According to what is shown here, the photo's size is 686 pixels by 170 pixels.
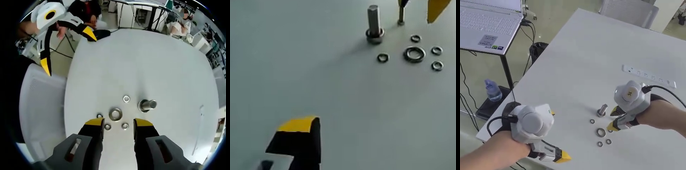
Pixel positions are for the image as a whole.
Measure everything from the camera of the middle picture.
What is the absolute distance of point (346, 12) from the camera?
1.256ft

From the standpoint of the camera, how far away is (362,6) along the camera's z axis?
1.280 ft

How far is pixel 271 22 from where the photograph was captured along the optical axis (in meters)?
0.430

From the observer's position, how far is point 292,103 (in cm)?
26.4

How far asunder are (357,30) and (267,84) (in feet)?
0.671

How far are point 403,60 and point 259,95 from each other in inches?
10.06

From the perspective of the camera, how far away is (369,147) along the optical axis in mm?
202

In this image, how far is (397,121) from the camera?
0.696 feet

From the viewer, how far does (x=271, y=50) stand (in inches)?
13.92

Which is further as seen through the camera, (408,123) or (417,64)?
(417,64)

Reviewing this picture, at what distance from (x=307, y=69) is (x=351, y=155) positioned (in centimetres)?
16.0

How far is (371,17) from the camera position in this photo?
0.865 feet

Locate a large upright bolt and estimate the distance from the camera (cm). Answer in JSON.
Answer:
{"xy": [373, 24], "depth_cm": 27.5}

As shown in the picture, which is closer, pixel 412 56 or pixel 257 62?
pixel 412 56

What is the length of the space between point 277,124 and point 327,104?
8.6cm

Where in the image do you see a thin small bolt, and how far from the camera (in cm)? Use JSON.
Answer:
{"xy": [402, 15], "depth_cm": 30.3}

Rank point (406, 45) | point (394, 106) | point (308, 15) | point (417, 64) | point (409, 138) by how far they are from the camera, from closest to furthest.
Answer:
point (409, 138), point (394, 106), point (417, 64), point (406, 45), point (308, 15)

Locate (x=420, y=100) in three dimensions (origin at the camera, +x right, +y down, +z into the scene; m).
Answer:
(0.102, 0.024, 0.219)

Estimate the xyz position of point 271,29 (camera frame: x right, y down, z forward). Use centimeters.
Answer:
(-19.2, -12.4, 40.6)
